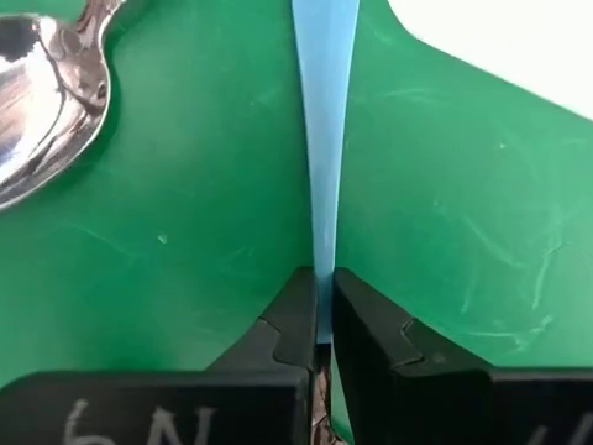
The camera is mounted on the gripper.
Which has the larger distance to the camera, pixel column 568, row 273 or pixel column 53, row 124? Pixel column 568, row 273 is more distant.
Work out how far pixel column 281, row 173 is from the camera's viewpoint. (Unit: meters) 0.109 metres or so.
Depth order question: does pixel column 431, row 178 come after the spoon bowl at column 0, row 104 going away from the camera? Yep.
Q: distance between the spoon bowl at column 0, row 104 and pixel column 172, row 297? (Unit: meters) Around 0.060 metres, point to point.
